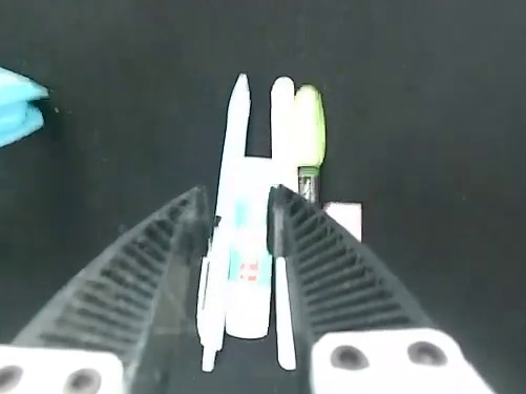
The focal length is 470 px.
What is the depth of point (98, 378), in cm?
7.3
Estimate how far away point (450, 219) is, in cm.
26.3
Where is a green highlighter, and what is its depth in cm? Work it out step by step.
Location: (309, 112)
Opposite edges: (295, 143), (324, 143)
Size in the image = 324 - 295 = 29 px
Actual size ~ 1.7 cm
Distance from the camera = focal length * actual size / size in the image = 470 * 1.7 / 29 = 27.6 cm
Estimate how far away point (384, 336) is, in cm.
8.0
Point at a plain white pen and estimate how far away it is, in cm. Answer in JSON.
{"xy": [283, 86], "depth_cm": 27.1}
